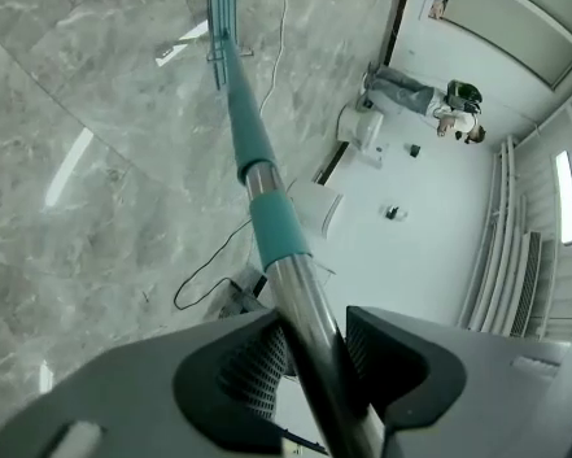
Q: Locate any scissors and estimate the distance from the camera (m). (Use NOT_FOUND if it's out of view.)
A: NOT_FOUND
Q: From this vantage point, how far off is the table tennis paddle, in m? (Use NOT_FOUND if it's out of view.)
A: NOT_FOUND
Q: Can you see the pole? Write 1 for yes and 0 for no.
A: 1
Q: Where in the image can you see a teal sleeve? (Use NOT_FOUND if it's out of view.)
A: (278, 229)
Q: what is distance of point (345, 126) to the camera
I need it in m.
A: approx. 1.99 metres
